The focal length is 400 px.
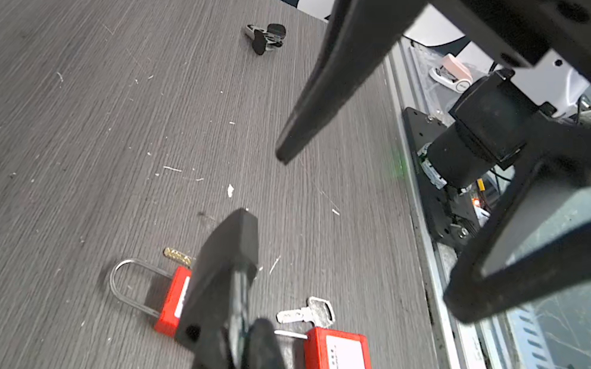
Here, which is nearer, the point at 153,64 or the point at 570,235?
the point at 570,235

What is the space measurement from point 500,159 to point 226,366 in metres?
0.454

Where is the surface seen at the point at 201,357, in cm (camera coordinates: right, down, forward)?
(-1.9, 3.1, 8.3)

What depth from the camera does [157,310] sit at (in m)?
0.289

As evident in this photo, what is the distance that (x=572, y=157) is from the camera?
14.4cm

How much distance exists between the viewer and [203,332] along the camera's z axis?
93mm

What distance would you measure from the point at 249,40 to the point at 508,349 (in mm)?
422

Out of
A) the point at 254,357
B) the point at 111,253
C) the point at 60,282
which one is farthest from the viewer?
the point at 111,253

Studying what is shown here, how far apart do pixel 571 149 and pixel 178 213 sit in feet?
0.887

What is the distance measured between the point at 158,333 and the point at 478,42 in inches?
9.94

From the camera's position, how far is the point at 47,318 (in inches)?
9.87

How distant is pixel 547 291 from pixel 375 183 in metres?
0.362

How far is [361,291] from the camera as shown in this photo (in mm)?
394

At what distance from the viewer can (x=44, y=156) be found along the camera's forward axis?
29.8cm

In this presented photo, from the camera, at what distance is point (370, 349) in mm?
367

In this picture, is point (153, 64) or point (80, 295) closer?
point (80, 295)

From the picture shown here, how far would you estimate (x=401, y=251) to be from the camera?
44.7 centimetres

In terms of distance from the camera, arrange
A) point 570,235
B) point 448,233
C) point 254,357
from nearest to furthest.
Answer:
point 254,357
point 570,235
point 448,233

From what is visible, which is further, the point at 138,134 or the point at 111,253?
the point at 138,134

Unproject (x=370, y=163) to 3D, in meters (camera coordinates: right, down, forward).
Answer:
(0.087, -0.027, 0.502)

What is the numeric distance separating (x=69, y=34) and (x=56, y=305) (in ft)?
0.860

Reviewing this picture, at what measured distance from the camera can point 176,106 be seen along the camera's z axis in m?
0.395

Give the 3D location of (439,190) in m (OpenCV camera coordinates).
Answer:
(0.168, 0.001, 0.518)
